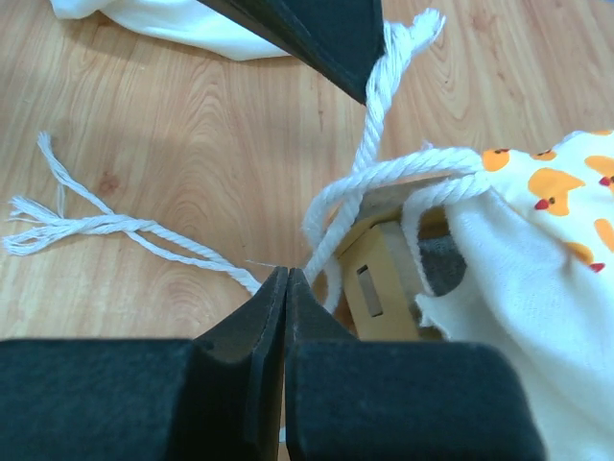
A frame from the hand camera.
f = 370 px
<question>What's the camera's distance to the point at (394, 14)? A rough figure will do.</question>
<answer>It's about 36 centimeters away.</answer>
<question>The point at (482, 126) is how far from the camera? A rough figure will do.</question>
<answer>The depth is 33 centimeters.</answer>
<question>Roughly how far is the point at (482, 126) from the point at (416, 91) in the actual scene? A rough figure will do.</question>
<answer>About 7 centimeters.</answer>
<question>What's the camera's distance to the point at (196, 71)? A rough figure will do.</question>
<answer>Looks like 27 centimeters.</answer>
